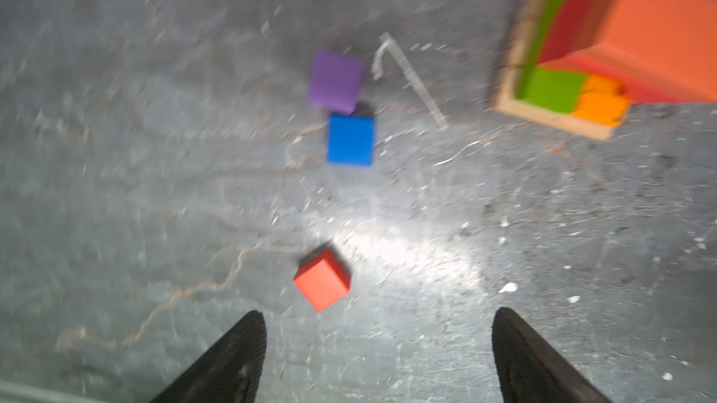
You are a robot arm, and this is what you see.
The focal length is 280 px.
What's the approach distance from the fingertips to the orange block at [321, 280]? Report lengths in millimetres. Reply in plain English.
The approach-axis offset between the TCP and the orange block at [321, 280] is 84 millimetres.
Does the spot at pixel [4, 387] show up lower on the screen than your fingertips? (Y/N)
Y.
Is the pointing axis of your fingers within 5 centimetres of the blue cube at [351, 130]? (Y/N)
Y
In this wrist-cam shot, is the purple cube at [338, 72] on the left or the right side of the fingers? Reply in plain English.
With the gripper as reference, the purple cube at [338, 72] sits to the left.
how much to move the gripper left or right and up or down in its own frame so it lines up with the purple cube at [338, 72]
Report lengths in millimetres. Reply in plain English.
Aligning the claw with the purple cube at [338, 72] in the end effector's frame takes 23 millimetres to the left and 64 millimetres up.
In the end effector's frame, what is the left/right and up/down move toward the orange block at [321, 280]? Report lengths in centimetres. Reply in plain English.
Aligning the claw with the orange block at [321, 280] in the end effector's frame takes 4.0 centimetres to the left and 6.6 centimetres down.
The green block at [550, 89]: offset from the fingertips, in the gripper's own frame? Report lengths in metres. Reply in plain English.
The TCP reaches the green block at [550, 89] after a tool-frame translation of 0.096 metres to the right, 0.058 metres up and 0.092 metres forward.
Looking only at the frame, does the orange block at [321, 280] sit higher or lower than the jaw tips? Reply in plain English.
In the frame, the orange block at [321, 280] appears higher than the jaw tips.
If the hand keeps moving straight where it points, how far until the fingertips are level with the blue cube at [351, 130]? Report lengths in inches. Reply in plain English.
Depth-wise, along the approach, the blue cube at [351, 130] lies in front of the fingers by 4.1 inches.
